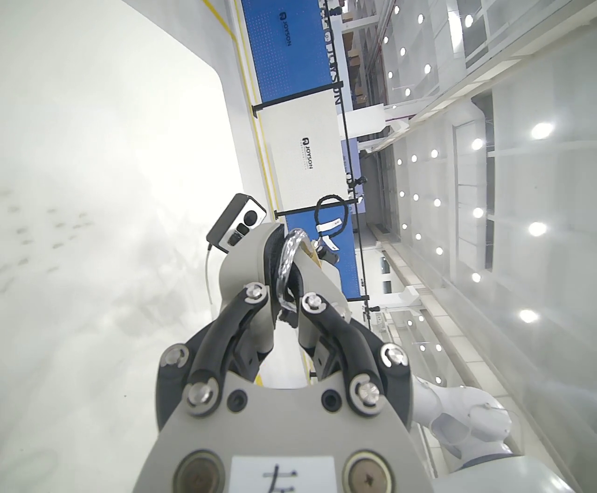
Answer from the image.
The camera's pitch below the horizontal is 10°.
